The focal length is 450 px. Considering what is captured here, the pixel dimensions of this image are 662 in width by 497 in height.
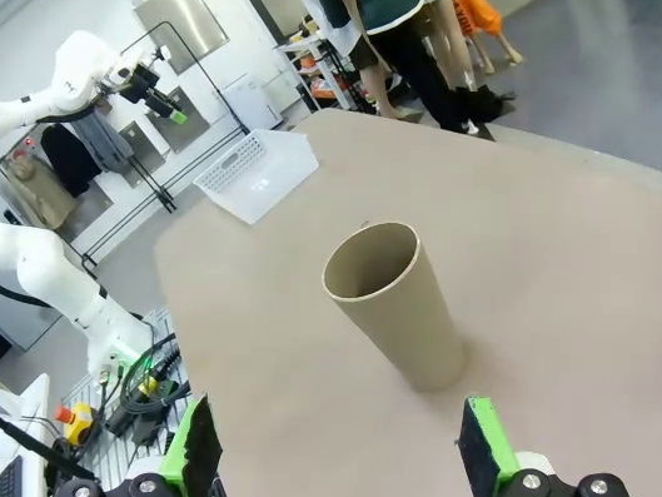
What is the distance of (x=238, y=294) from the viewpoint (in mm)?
727

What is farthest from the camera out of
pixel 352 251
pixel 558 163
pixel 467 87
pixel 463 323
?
pixel 467 87

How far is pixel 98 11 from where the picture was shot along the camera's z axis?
3064mm

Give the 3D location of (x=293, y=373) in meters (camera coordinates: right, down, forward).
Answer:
(-0.046, 0.151, 0.537)

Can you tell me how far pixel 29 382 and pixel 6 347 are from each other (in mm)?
1434

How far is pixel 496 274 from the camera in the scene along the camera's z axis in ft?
1.603

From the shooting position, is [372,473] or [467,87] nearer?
[372,473]

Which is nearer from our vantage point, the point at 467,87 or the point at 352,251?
the point at 352,251

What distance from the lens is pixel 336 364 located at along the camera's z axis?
1.683 ft

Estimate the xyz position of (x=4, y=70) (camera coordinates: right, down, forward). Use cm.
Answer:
(-269.2, -151.2, 288.2)

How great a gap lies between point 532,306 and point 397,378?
0.523 ft

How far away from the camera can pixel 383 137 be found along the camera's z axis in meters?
0.870

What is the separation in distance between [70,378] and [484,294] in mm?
3032

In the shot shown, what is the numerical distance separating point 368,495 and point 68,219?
402.6cm

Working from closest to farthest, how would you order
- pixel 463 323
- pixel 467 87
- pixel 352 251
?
pixel 352 251 < pixel 463 323 < pixel 467 87

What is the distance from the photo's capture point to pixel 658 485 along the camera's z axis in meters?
0.246

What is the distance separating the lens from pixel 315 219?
77.5 centimetres

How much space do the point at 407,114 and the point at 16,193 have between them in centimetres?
310.7

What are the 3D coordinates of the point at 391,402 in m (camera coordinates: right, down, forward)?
(0.061, 0.155, 0.439)

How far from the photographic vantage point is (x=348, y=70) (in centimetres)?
288.6

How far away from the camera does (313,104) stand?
11.272ft

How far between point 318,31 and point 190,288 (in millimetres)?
2507

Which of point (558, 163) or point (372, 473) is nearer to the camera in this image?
point (372, 473)
